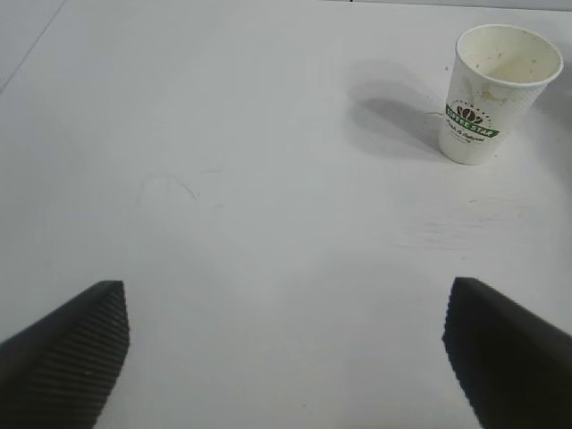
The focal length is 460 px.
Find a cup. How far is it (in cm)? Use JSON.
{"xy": [505, 63], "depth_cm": 44.9}
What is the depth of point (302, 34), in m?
0.613
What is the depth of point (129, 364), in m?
0.358
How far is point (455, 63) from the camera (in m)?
0.420
